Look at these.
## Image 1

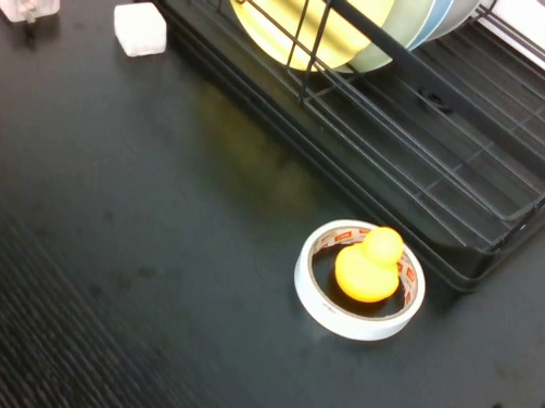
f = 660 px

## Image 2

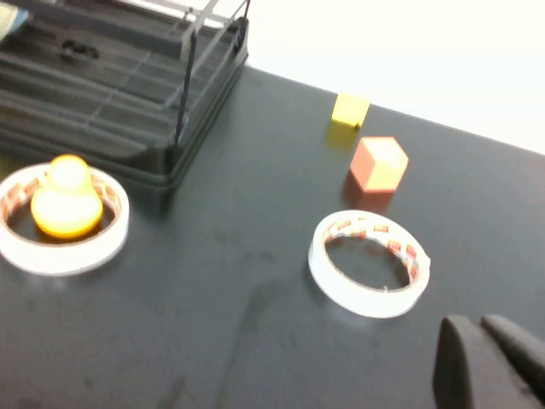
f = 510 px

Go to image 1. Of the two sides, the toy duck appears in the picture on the right.
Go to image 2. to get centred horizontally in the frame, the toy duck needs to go right.
